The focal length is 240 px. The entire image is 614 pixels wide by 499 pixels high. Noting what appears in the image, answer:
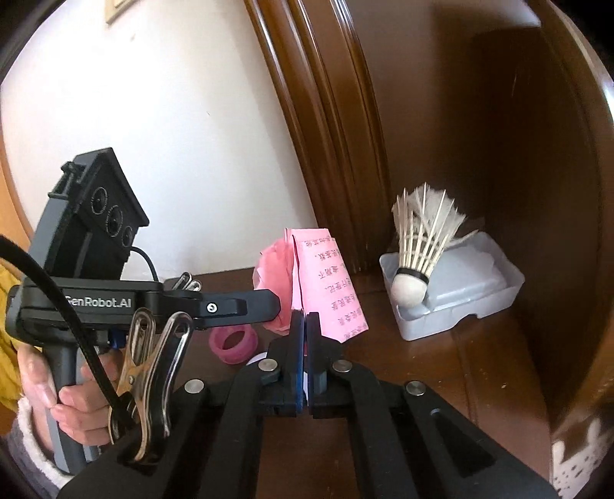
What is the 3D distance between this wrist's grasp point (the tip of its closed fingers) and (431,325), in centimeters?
10.1

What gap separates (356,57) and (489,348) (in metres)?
0.26

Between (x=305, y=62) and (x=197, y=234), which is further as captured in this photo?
(x=197, y=234)

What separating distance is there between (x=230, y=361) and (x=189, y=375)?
5.1 centimetres

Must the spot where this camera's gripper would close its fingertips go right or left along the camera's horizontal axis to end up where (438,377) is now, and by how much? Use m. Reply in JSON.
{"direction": "right", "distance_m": 0.090}

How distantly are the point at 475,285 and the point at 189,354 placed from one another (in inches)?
11.16

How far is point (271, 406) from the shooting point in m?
0.06

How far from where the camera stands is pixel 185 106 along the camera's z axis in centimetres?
21.3

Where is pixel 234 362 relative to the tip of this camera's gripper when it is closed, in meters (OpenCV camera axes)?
(-0.067, 0.059, 0.067)

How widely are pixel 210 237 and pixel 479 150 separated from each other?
0.36 metres

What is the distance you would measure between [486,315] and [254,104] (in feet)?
1.00

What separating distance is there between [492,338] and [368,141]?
19.8cm

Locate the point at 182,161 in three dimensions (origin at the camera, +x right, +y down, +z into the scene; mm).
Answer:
(-163, -126, 264)

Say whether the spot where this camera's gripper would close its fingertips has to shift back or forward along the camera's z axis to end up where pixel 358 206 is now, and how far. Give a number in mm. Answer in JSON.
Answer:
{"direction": "forward", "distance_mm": 101}

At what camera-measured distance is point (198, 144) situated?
0.814 ft

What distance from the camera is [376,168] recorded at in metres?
0.21

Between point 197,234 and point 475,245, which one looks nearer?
point 475,245

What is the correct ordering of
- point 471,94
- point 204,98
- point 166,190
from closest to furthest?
1. point 471,94
2. point 204,98
3. point 166,190

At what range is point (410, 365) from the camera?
0.15 meters

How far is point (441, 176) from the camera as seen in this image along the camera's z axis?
0.20m

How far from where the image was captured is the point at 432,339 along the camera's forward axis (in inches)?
6.16

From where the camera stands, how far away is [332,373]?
0.240 ft

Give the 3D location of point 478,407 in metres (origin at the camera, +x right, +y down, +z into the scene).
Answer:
(0.111, 0.097, 0.100)

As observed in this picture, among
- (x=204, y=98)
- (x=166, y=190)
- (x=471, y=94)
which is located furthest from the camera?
(x=166, y=190)

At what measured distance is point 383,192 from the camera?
0.721 ft

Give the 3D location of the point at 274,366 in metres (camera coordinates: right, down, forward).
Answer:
(-0.011, 0.038, 0.076)
